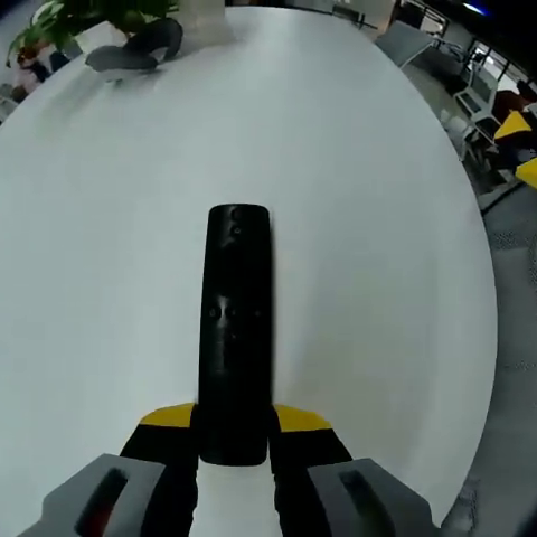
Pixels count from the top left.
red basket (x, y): Not in view.
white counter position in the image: (x=92, y=280)
